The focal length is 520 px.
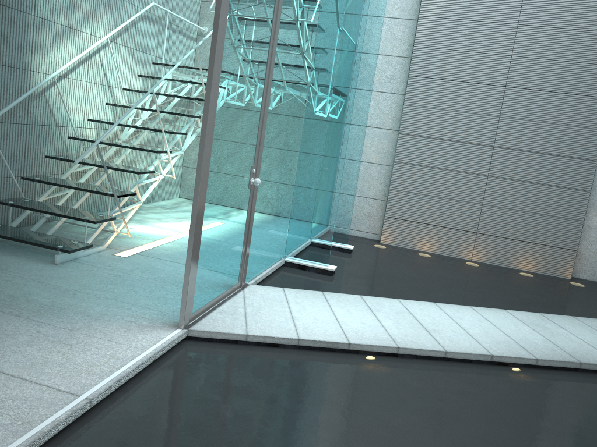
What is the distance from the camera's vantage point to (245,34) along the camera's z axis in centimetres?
271

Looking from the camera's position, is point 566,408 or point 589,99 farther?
point 589,99

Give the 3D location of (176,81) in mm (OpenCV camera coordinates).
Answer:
(-1176, -1200, 4974)

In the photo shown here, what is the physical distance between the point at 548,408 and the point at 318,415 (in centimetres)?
116

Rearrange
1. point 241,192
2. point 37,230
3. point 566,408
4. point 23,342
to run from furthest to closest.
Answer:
point 37,230 > point 241,192 > point 566,408 > point 23,342

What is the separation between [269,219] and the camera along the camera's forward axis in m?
3.70

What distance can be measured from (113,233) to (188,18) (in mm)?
3222

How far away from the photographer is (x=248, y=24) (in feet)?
8.94

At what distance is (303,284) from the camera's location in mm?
3840

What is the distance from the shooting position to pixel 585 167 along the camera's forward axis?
5.21 m

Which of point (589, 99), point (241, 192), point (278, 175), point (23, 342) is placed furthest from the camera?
point (589, 99)

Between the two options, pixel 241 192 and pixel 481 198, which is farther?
pixel 481 198

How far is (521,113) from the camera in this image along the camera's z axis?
5.30m

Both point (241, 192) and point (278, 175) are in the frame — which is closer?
point (241, 192)

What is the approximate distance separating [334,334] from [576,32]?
4.20 m

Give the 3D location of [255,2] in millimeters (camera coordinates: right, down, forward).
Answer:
(-229, -1088, 2765)

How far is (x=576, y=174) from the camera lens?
523 cm

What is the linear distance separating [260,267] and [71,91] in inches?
89.2

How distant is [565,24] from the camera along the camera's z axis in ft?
16.8

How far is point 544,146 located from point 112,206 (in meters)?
4.43

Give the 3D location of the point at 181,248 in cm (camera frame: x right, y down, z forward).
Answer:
(-94, 34, 413)

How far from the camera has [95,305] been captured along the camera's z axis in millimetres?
2727

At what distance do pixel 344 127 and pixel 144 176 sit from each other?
1.63m
